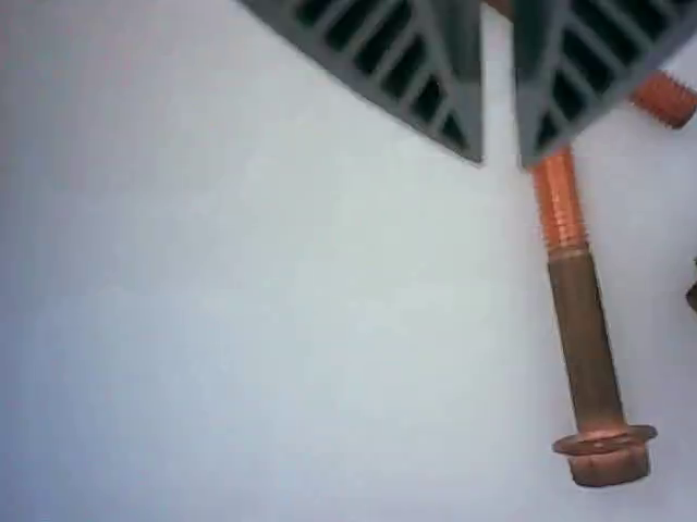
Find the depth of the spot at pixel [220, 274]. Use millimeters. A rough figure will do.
It's roughly 230 mm from the lens.
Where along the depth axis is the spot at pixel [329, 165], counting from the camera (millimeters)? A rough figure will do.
The spot at pixel [329, 165] sits about 233 mm away.
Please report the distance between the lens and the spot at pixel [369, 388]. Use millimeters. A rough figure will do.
Around 233 mm.
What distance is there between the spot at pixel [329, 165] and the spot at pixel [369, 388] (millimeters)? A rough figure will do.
About 107 mm, straight-line.
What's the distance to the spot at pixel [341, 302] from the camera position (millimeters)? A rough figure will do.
Looks like 233 mm.
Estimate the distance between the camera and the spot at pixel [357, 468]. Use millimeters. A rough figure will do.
The camera is 232 mm from the spot at pixel [357, 468].
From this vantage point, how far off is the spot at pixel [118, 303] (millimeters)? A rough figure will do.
229 mm, roughly.
